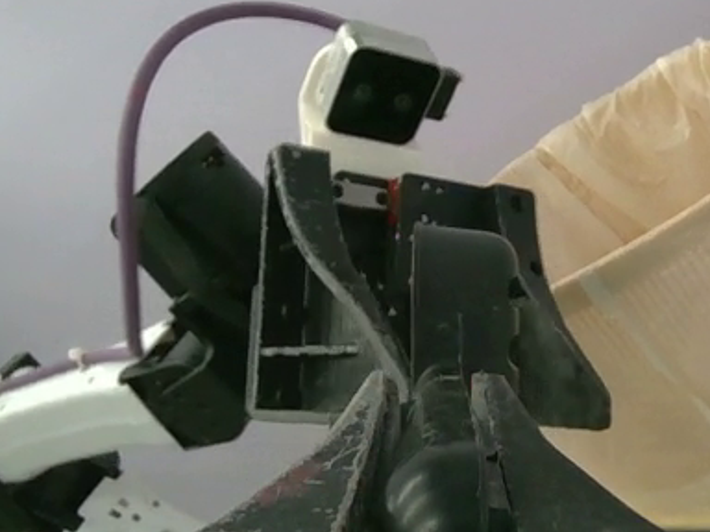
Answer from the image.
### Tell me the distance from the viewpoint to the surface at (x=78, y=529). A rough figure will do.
60 centimeters

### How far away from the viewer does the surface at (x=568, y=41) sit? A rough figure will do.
79 centimeters

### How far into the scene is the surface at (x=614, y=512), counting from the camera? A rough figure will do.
8 centimeters

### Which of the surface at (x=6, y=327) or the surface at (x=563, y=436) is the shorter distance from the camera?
the surface at (x=563, y=436)

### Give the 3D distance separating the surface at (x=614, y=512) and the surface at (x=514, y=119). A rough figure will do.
76 centimeters

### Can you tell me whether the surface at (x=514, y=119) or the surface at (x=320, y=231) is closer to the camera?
the surface at (x=320, y=231)

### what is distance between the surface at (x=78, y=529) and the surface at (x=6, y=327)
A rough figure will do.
31 centimeters

